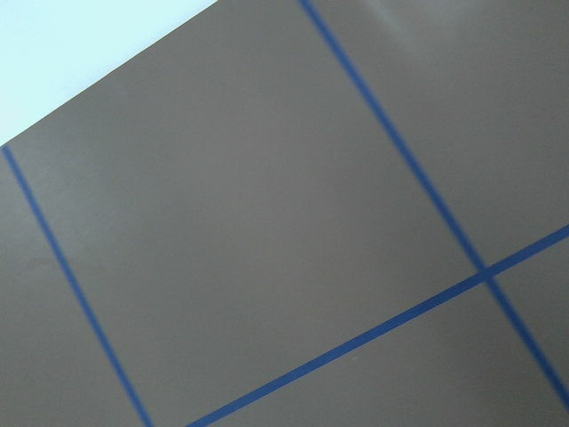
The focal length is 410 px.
Pixel (x=477, y=20) sits 16.6in from the camera.
By my estimate, pixel (x=442, y=94) is 16.8in from the camera.
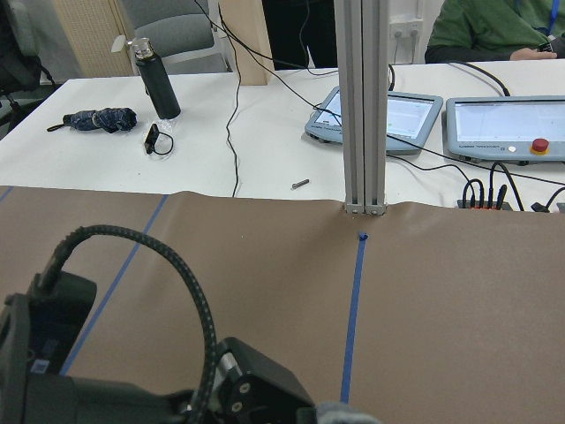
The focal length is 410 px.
Pixel (x=418, y=169) sits 35.9in from the camera.
By my estimate, pixel (x=399, y=412) is 19.0in from the camera.
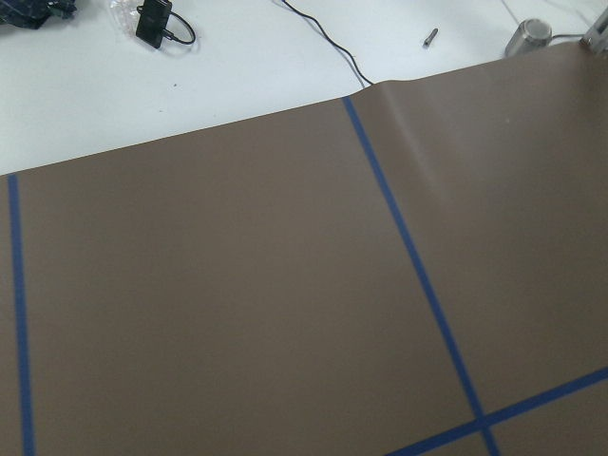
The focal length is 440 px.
Pixel (x=494, y=180) sits 20.9in from the camera.
By my estimate, pixel (x=359, y=372) is 17.1in from the camera.
